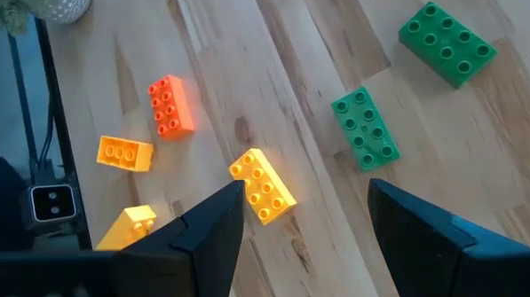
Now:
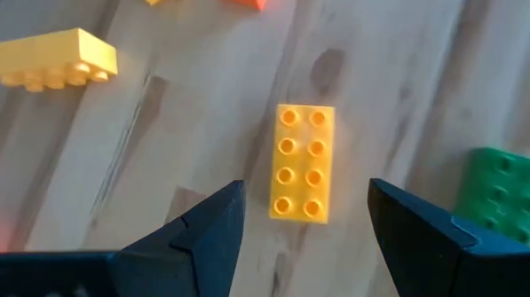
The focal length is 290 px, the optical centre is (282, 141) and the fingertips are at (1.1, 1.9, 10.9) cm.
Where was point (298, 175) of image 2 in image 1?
[259, 193]
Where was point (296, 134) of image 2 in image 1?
[243, 175]
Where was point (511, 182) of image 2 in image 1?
[352, 110]
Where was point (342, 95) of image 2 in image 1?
[258, 135]
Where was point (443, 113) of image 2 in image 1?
[308, 103]
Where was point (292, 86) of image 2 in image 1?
[233, 151]
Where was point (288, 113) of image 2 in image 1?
[233, 168]
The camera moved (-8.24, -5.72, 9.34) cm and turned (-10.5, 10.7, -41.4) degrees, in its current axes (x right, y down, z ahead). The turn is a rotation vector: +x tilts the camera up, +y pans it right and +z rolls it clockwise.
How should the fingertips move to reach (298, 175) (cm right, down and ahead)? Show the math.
Same point in image 1: (259, 193)
Lens distortion: small
Without the rotation = (259, 193) rotated by (10.5, -10.7, 41.4) degrees = (197, 96)
Shift in x = 197 − 298 = -101 px
Pixels from centre = 197 − 282 = -85 px
Depth = (focal length × move right − pixels from centre × move ahead) / shift = (290 × (-8.24) − (-85) × 9.34) / (-101) = (-2389.6 − (-793.9)) / (-101) = -1595.7 / (-101) = 15.8 cm
Right of the camera = (x − centre x) × depth / focal length = (298 − 282) × 15.8 / 290 = 0.9 cm
Down from the camera = (y − centre y) × depth / focal length = (175 − 141) × 15.8 / 290 = 1.9 cm
From the fingertips = (right, down, depth) − fingertips = (0.9, 1.9, 15.8) − (1.1, 1.9, 10.9) = (-0.2, 0.0, 4.9) cm
Would the fingertips close on that exact spot? no
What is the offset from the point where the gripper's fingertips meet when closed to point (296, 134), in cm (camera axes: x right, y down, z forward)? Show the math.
Same point in image 1: (243, 175)
Lens distortion: small
Without the rotation = (243, 175) rotated by (10.5, -10.7, 41.4) degrees = (195, 71)
Shift in x = 195 − 296 = -101 px
Pixels from centre = 195 − 282 = -87 px
Depth = (focal length × move right − pixels from centre × move ahead) / shift = (290 × (-8.24) − (-87) × 9.34) / (-101) = (-2389.6 − (-812.58)) / (-101) = -1577.02 / (-101) = 15.6 cm
Right of the camera = (x − centre x) × depth / focal length = (296 − 282) × 15.6 / 290 = 0.8 cm
Down from the camera = (y − centre y) × depth / focal length = (134 − 141) × 15.6 / 290 = -0.4 cm
From the fingertips = (right, down, depth) − fingertips = (0.8, -0.4, 15.6) − (1.1, 1.9, 10.9) = (-0.3, -2.3, 4.7) cm
Would the fingertips close on that exact spot? no
